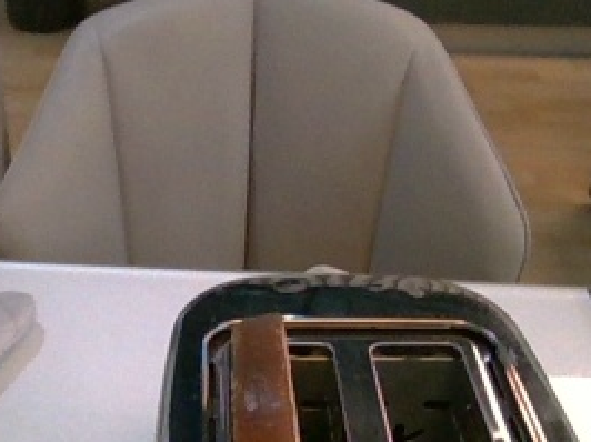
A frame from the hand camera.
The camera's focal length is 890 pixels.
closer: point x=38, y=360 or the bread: the bread
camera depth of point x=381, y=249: 91.8 centimeters
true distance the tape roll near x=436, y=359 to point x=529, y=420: not in the image
